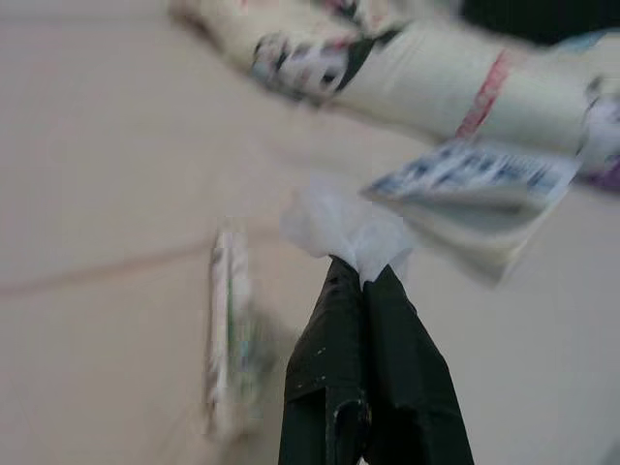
Work out how far the crumpled white tissue at (344, 233) is from the camera's viewpoint. 10.2cm.
Say whether the small flat packet at (228, 321) is located less than 40cm from the camera that shot this. Yep.
What depth does the camera see the point at (175, 170) at? 35.0cm.
So is the point at (384, 68) further from the camera than 70cm, would you say? Nope.
Find the real distance, not the image one, between the point at (289, 128) and the small flat packet at (228, 321). 28.0cm.
How far into the scene is the point at (289, 128), counting from the camera? 45.4cm.
From the camera, how far is the point at (4, 433)? 17.0cm.
